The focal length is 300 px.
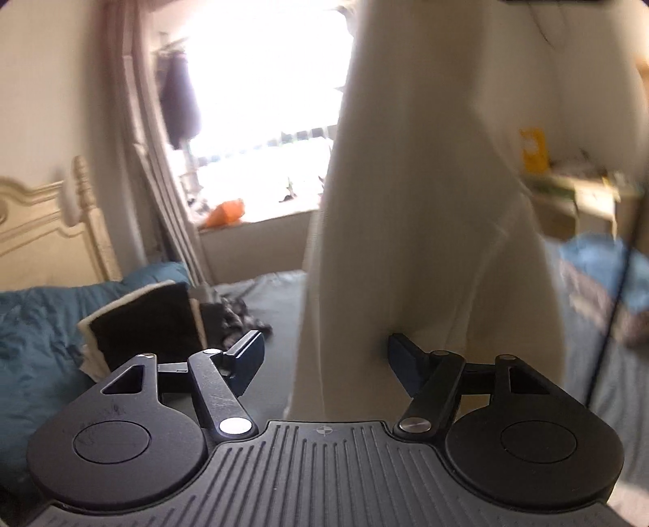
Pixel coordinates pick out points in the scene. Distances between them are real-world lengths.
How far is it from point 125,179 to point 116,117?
42.3cm

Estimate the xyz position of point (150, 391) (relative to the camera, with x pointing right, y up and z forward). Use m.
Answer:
(-0.047, -0.034, 0.070)

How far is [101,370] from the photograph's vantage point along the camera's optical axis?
0.489 metres

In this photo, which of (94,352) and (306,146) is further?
(306,146)

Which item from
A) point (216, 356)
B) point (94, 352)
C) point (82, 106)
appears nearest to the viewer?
point (216, 356)

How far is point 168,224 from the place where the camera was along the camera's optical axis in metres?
1.523

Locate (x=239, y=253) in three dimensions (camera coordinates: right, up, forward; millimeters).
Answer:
(-499, 84, 1820)

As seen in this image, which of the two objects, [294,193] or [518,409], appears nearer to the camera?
[518,409]

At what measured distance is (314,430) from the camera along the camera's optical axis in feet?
0.197

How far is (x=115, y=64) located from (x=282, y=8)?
1216mm

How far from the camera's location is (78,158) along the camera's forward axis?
1.069 m

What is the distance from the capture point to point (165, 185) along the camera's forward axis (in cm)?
152.6

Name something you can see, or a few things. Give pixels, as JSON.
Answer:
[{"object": "blue duvet", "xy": [37, 324]}, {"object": "white garment", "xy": [426, 203]}, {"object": "black cable", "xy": [609, 330]}]

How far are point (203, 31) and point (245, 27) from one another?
330mm

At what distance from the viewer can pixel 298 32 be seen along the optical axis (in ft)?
6.060

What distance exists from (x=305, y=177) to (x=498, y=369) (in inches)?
90.69

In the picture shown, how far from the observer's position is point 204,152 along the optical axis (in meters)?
2.217

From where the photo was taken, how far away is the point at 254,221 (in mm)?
1769
